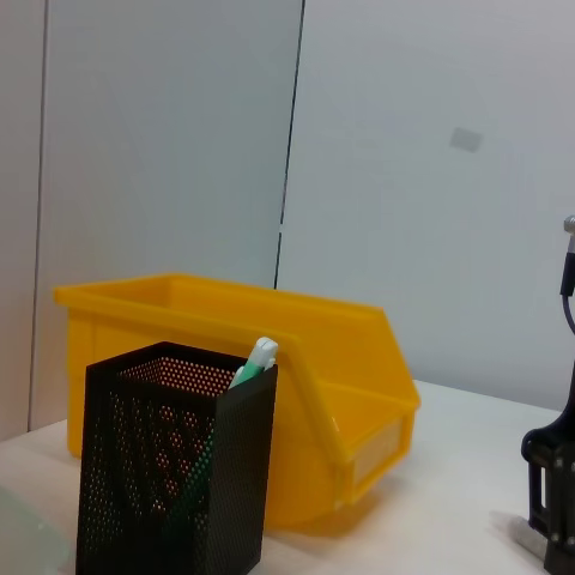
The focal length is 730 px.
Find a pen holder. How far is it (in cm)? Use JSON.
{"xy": [176, 468], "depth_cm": 33.3}
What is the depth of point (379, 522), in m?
0.458
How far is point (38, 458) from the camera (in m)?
0.512
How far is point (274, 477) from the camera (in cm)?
42.4
